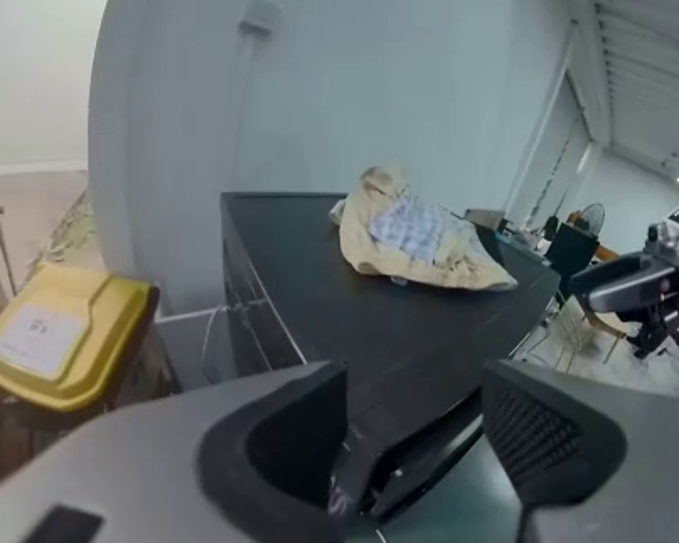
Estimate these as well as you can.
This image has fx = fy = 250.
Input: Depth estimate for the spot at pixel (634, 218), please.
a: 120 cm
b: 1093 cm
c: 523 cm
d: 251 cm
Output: d: 251 cm
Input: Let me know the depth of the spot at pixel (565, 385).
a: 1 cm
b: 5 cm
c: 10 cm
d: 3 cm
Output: b: 5 cm
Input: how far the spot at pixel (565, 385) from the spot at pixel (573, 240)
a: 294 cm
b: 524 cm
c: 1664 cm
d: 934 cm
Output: a: 294 cm
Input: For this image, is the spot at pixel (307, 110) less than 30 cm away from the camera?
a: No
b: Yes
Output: a: No
